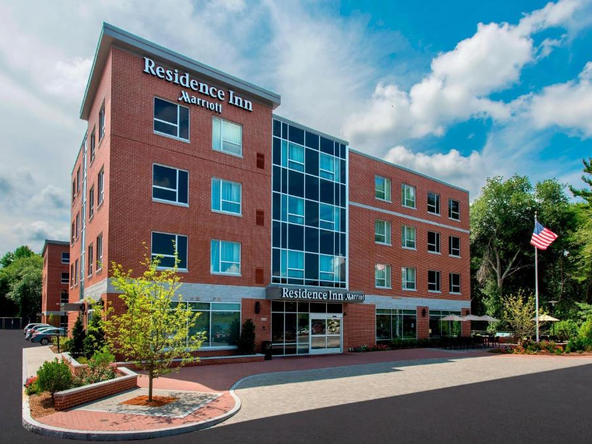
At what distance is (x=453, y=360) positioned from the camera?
26.1m

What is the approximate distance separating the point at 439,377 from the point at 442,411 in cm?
702

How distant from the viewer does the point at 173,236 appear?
24.1m

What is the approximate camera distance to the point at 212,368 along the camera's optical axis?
70.2 ft

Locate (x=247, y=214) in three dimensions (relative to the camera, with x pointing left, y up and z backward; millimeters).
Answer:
(2606, 423, -26984)

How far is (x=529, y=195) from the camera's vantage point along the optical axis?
54612 mm

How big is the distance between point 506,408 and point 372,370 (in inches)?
338

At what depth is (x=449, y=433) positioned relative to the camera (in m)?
10.4

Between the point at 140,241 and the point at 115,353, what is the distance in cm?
500

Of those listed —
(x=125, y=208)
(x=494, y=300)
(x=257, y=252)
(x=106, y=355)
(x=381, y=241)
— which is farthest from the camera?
(x=494, y=300)

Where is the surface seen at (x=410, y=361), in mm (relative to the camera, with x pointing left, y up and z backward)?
(-5812, -7098, -25126)

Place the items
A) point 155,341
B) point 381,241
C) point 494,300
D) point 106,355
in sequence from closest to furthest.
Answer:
point 155,341 → point 106,355 → point 381,241 → point 494,300

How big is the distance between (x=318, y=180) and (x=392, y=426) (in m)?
21.3

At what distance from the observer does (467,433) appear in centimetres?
1047

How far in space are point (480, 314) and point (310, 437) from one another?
5527 cm

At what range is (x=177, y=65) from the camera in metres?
25.0

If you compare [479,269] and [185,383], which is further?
[479,269]

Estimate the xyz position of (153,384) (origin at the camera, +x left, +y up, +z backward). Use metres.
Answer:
(4.73, -5.40, -16.60)

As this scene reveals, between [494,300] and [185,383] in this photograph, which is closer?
[185,383]

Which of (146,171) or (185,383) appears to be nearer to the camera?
(185,383)

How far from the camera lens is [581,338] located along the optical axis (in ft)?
115

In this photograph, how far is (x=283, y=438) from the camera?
994 cm

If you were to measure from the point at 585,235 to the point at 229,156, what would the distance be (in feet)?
110
